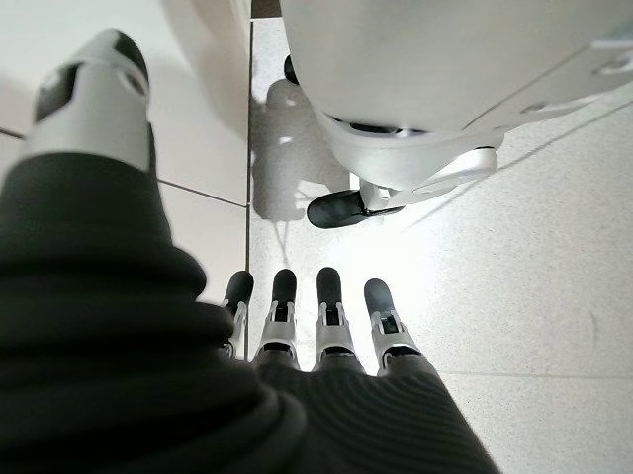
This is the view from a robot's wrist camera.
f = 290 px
Relative to the camera, the pale tiled floor at (514, 295) sits at a depth of 53.0 cm.
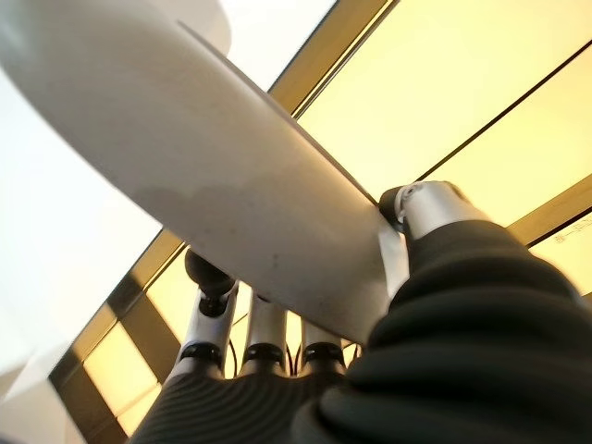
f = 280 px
Relative to the camera, the spot at (387, 178) sits at a depth of 40.5 cm.
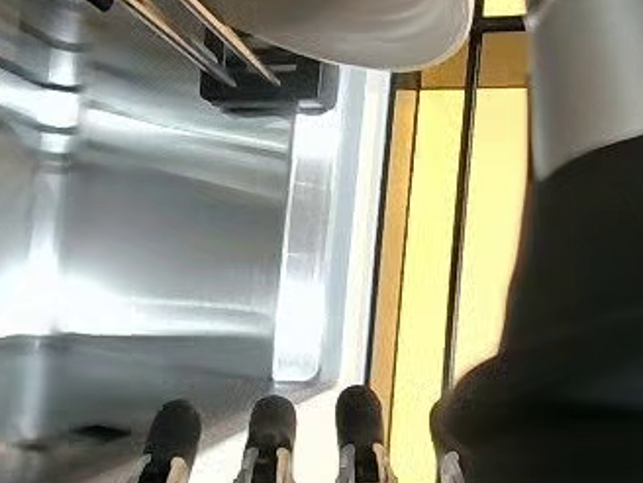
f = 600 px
Relative to the camera, the spot at (467, 348) sits at a depth of 42.0 cm.
